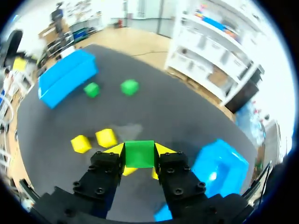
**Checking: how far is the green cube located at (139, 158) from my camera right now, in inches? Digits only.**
4

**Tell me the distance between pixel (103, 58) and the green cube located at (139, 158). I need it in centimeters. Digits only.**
43

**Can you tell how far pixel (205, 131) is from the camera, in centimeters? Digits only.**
24

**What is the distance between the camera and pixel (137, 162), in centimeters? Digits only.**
11

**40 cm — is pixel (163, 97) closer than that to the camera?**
yes

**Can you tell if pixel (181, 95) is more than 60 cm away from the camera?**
no

